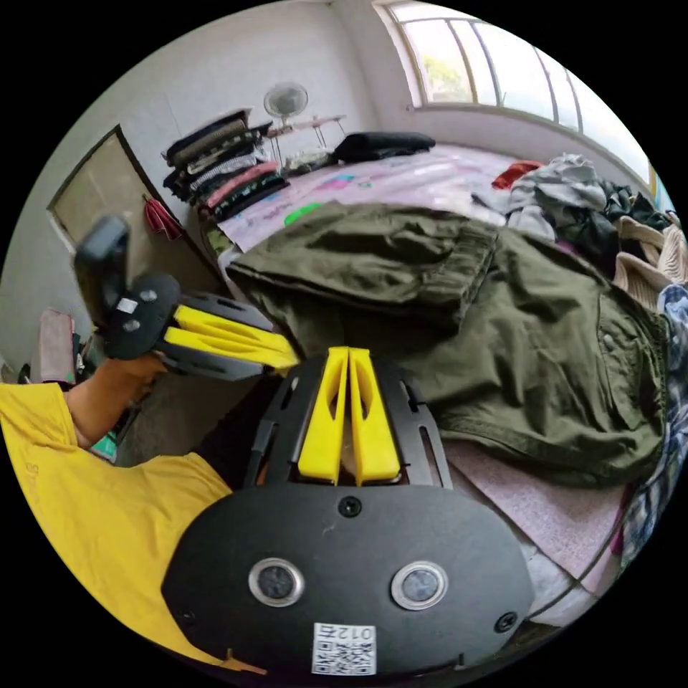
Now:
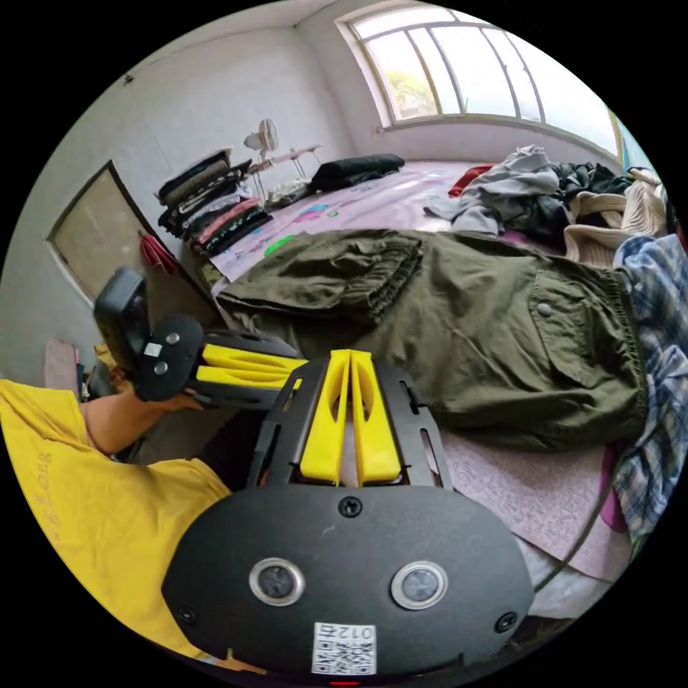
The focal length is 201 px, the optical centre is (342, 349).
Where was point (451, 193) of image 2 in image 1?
[495, 185]
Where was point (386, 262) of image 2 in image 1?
[466, 253]
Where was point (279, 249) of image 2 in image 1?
[304, 217]
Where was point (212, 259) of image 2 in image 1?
[220, 225]
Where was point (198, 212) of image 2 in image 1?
[208, 173]
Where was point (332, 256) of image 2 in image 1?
[386, 232]
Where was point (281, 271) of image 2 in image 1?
[309, 242]
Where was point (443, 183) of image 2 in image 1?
[480, 171]
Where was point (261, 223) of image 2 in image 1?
[277, 189]
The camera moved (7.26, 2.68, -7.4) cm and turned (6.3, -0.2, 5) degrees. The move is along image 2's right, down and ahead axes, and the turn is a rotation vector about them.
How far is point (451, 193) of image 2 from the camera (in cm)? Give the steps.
In image 1: (495, 185)
Lens distortion: too large to triangulate
Depth by eye ≈ 59.9 cm
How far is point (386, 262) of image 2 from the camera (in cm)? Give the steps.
In image 1: (466, 253)
Lens distortion: too large to triangulate
Depth by eye ≈ 28.7 cm
